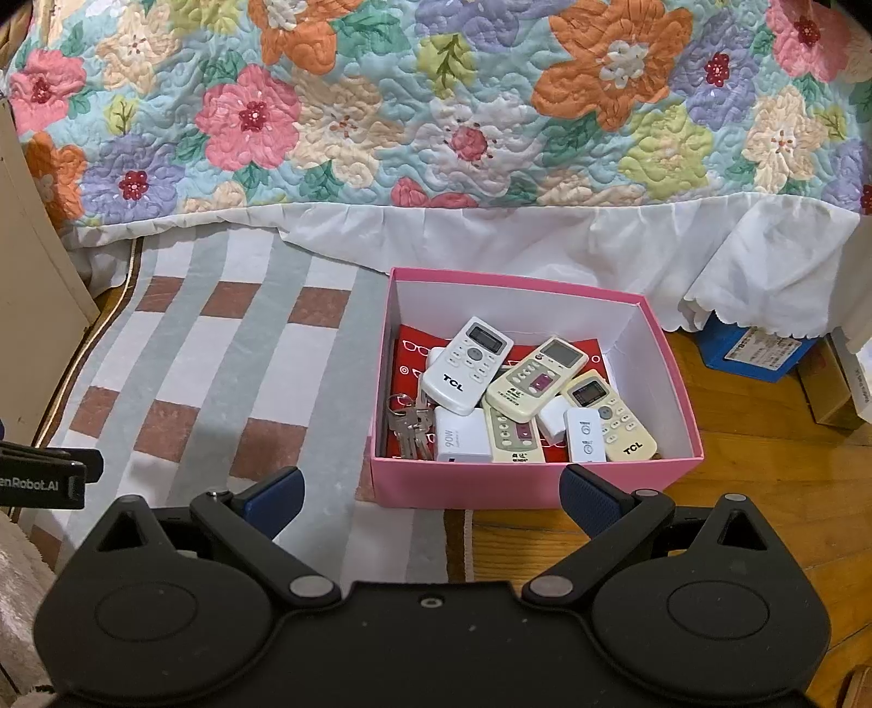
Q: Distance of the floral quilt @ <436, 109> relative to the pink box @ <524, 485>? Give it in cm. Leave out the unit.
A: 36.3
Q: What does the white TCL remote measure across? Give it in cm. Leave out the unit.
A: 5.5
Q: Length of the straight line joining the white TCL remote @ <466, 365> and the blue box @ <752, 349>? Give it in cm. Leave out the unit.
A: 44.1
